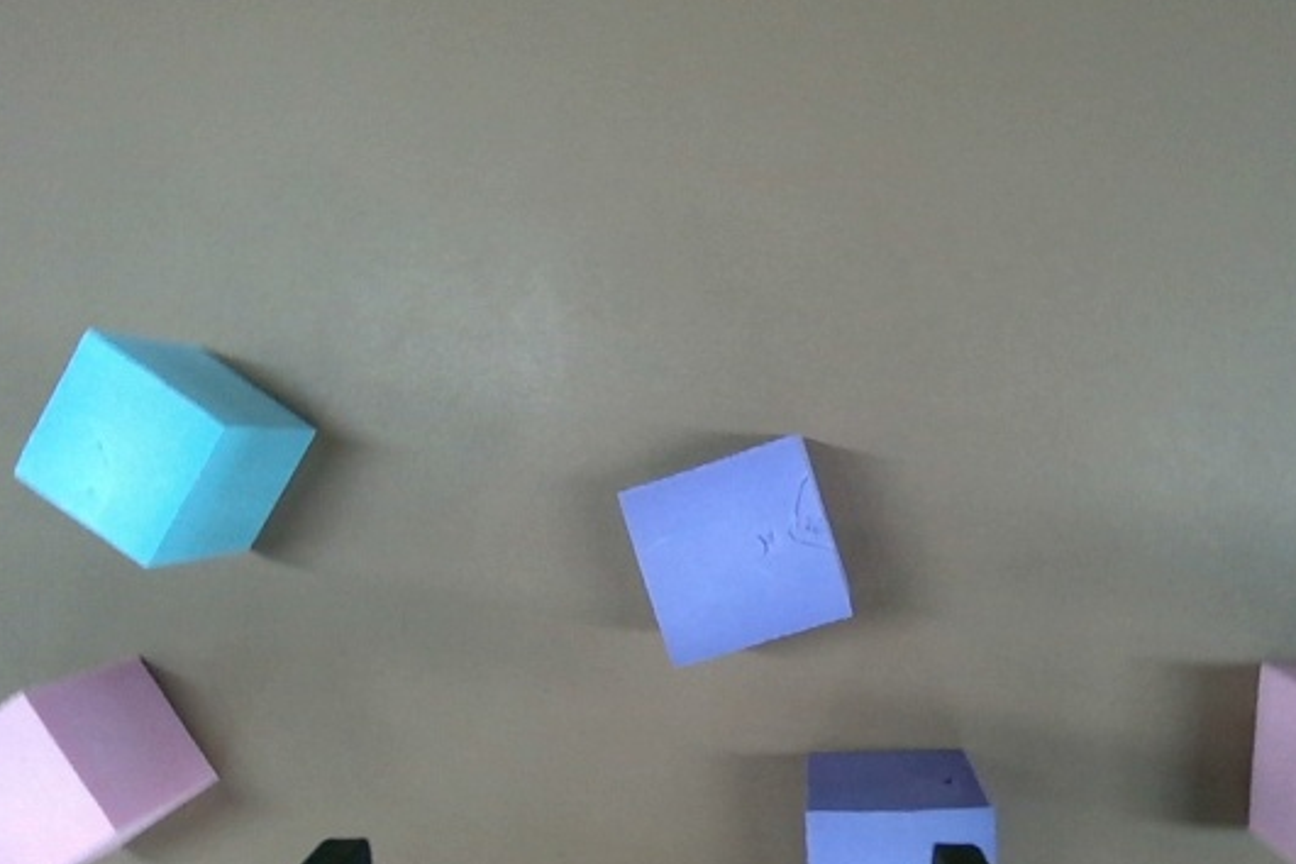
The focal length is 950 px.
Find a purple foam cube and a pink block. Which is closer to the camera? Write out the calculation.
Purple foam cube: at (733, 535), depth ~ 29.9 cm
Pink block: at (81, 760), depth ~ 34.3 cm
Compare the depths: 29.9 < 34.3
Closer to the camera: purple foam cube
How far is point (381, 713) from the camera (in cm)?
38.5
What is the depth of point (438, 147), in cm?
35.7
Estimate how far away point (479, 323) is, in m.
0.36
